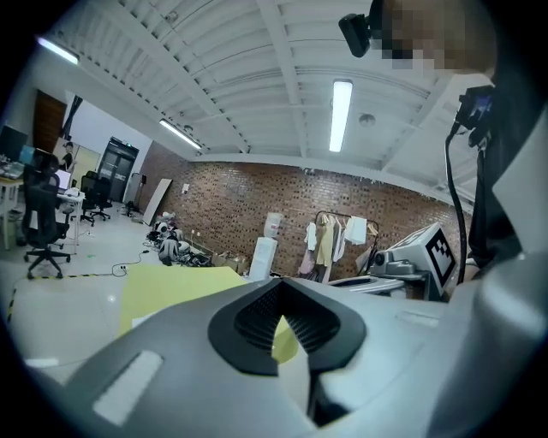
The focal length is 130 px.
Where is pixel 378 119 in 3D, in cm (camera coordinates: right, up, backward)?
(146.9, 142.9, -133.9)

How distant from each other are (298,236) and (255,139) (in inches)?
95.96

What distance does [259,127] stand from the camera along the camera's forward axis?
233.8cm

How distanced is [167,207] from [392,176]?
21.190ft

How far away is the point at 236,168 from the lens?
10.276ft

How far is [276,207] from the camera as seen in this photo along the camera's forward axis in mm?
2683

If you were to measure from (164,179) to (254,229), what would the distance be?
14.347 feet

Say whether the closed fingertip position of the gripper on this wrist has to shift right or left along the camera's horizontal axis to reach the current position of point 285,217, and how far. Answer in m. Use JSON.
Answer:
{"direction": "right", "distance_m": 0.146}

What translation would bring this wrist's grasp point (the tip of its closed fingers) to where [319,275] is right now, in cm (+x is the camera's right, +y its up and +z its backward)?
(63.8, -85.8, -173.5)

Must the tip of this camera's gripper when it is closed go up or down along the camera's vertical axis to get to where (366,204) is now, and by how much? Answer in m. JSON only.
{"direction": "up", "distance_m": 0.275}

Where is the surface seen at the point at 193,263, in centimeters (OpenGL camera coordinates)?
(-152.7, -86.1, -200.6)

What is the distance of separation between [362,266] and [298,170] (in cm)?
222.0

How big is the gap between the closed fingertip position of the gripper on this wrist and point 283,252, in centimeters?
249.3

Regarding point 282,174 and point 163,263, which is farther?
point 282,174

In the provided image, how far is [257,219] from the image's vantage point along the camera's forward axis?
2.751 meters

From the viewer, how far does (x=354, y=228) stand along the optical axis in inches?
72.31

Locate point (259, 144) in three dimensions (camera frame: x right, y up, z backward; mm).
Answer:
(-449, 1793, -2946)

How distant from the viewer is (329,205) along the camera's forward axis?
2.414 meters

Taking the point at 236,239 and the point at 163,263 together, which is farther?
the point at 236,239

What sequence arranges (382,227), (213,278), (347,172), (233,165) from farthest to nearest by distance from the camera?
(233,165) → (347,172) → (382,227) → (213,278)

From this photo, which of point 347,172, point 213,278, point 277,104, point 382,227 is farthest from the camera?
point 347,172

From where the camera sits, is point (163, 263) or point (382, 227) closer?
point (163, 263)

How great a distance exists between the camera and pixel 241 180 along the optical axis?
3.020 m

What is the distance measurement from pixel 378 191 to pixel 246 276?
120.20 inches

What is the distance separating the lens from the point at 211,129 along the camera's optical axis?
8.584ft

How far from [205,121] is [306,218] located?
3.145m

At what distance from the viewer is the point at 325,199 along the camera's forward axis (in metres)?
2.451
